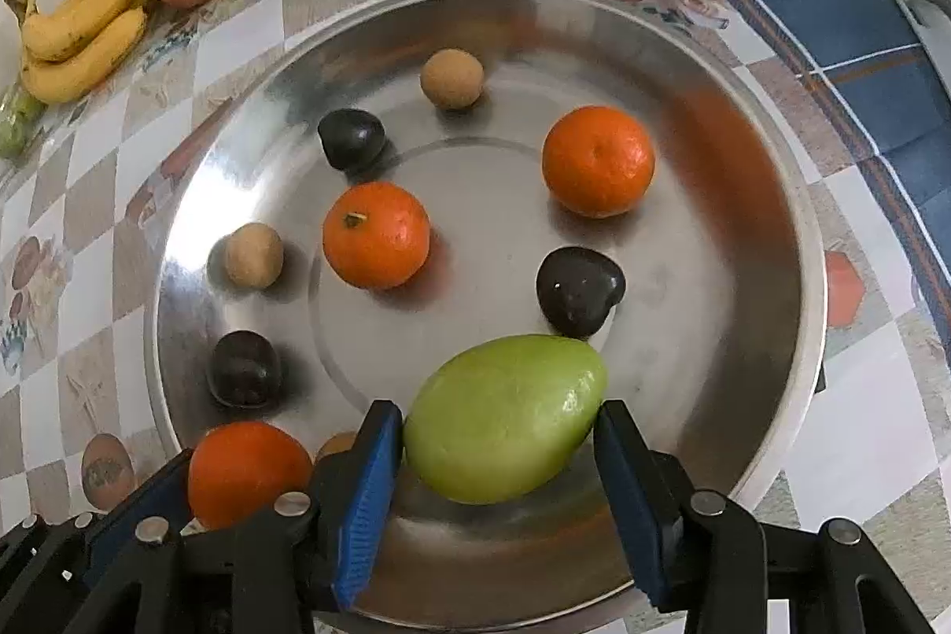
Give the horizontal direction the round metal tray @ (x=712, y=346) has to move in to be centred in the image.
A. left
B. right
A
quick one: does the round metal tray @ (x=712, y=346) move right or left to get to the green mango @ (x=497, y=421)?
A. left
B. right
A
From this view, does the green mango @ (x=497, y=421) appear wider than 0.016 m?
A. No
B. Yes
B
